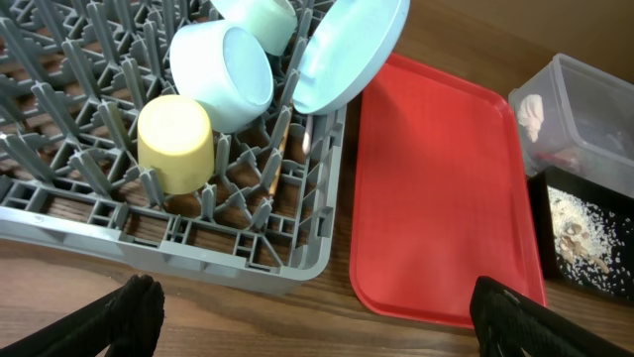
**Quick check: how far is the rack near 198,252 from the spot at pixel 561,16? Round it.**
83 cm

**What's the z-distance of the rack near 198,252 from the camera? Round it.**
25 cm

**Camera distance of the spot at pixel 401,162? Round it.**
47 cm

**Which is further off, the spot at pixel 40,174 or the spot at pixel 427,269?**
The spot at pixel 427,269

**Can you tell if the spot at pixel 130,81 is closer to the camera than the spot at pixel 561,16? Reply YES or NO.**
YES

**Camera-to-spot at pixel 359,75 range? Round it.**
30 cm

**How much distance separates the camera from the spot at pixel 237,30? Round it.**
32 cm

